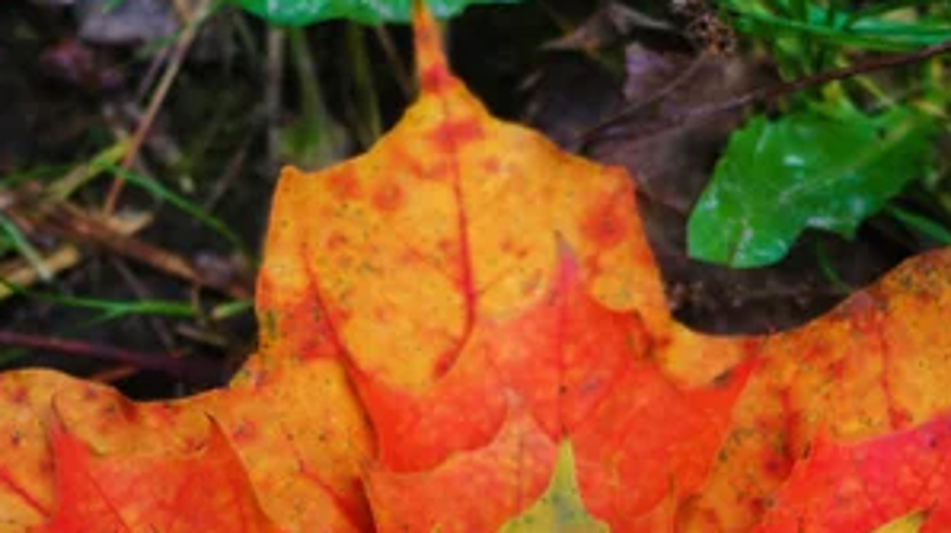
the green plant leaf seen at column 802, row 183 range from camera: 326mm.
